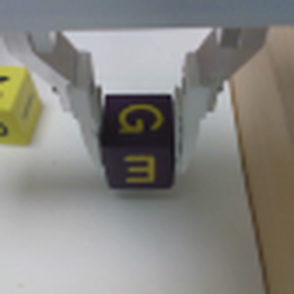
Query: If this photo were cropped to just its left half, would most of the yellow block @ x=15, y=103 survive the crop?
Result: yes
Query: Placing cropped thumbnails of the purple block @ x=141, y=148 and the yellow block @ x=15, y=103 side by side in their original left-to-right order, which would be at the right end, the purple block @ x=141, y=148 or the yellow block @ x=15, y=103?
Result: the purple block
